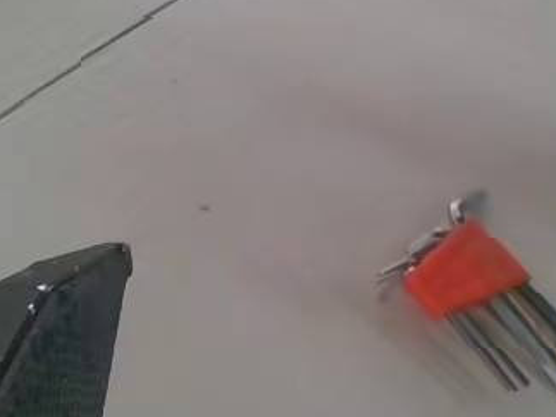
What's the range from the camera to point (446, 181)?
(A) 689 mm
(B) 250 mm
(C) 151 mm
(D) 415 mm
B
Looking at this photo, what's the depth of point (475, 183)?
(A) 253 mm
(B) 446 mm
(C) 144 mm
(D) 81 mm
A
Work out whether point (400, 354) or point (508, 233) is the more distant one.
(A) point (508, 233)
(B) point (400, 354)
A
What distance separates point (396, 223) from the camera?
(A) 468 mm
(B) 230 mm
B
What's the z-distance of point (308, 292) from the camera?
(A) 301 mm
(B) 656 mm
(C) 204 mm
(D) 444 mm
C
